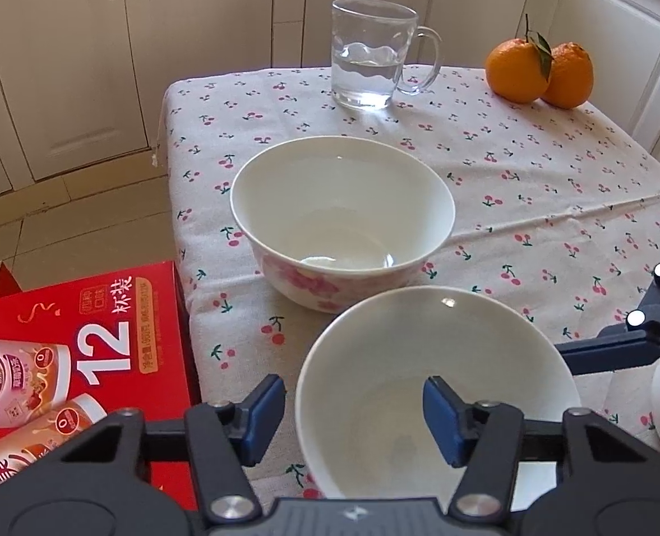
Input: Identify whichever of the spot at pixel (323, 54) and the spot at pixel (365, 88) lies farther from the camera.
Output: the spot at pixel (323, 54)
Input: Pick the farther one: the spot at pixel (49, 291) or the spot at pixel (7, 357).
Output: the spot at pixel (49, 291)
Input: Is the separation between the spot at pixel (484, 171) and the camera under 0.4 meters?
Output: yes
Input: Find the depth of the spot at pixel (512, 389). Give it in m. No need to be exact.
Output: roughly 0.15 meters
